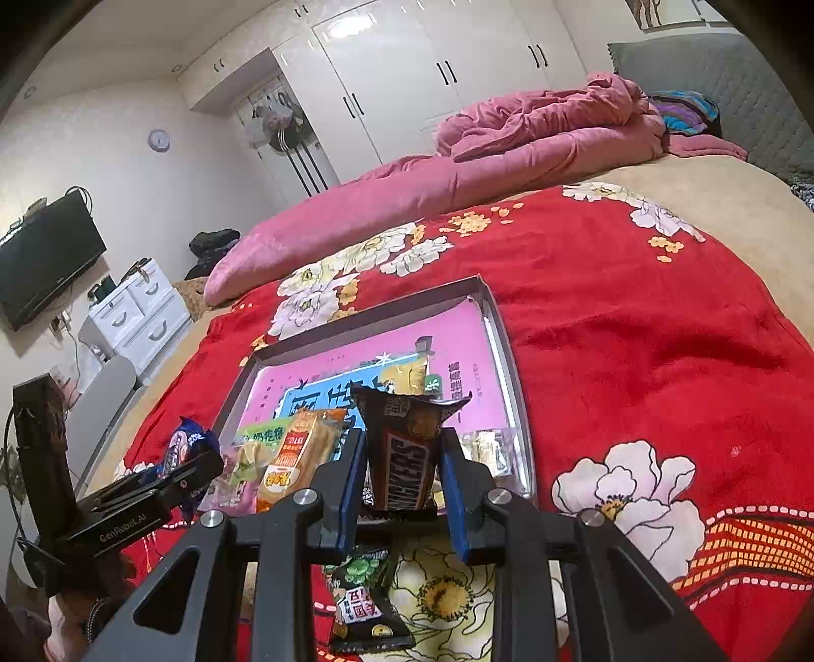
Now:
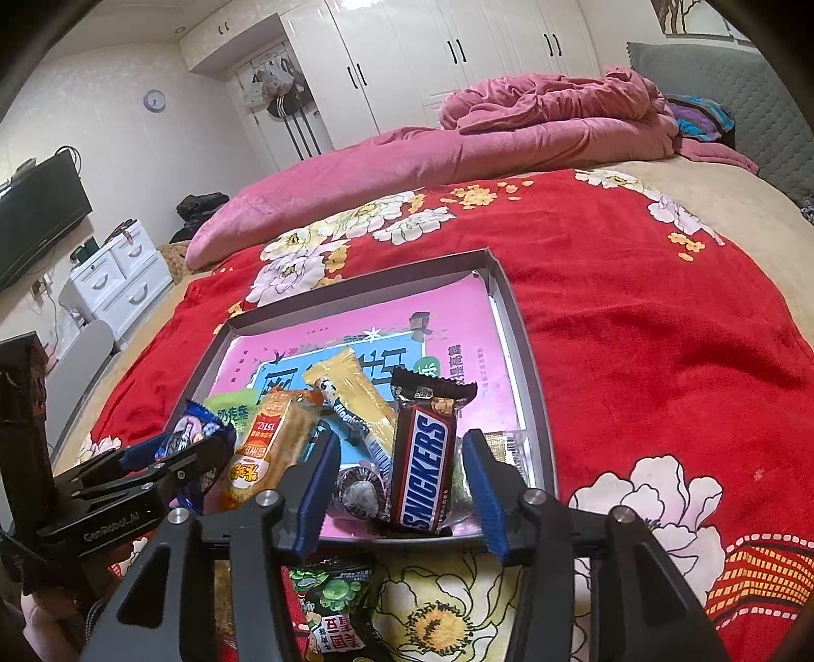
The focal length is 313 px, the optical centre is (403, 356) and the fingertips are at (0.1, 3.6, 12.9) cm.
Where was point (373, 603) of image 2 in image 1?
[389, 581]
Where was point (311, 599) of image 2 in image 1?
[337, 576]
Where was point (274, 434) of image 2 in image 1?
[303, 446]
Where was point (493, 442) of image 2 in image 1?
[482, 438]
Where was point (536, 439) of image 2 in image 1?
[522, 436]
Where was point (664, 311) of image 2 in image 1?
[638, 314]
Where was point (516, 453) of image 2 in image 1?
[503, 448]
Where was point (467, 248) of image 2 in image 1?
[462, 275]
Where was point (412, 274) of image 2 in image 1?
[415, 303]
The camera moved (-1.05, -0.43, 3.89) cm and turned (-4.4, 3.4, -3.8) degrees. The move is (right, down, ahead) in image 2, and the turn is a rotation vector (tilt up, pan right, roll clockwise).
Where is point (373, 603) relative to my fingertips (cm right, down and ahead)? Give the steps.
Same point in image 1: (389, 581)
Lens distortion: too large to triangulate
Depth by eye ≈ 12.3 cm
Right of the camera ≈ -1.6 cm
Down from the camera ≈ 12.7 cm
From the fingertips = (right, down, depth) - fingertips = (-1.6, 12.7, 12.3) - (0.1, 3.6, 12.9) = (-1.7, 9.1, -0.6) cm
Is that point where the fingertips would close? no
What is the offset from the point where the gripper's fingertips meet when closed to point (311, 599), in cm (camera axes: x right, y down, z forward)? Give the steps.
Same point in image 1: (337, 576)
Lens distortion: too large to triangulate
Depth by eye ≈ 11.4 cm
Right of the camera ≈ -4.5 cm
Down from the camera ≈ 11.8 cm
From the fingertips = (right, down, depth) - fingertips = (-4.5, 11.8, 11.4) - (0.1, 3.6, 12.9) = (-4.6, 8.2, -1.5) cm
Is that point where the fingertips would close? no
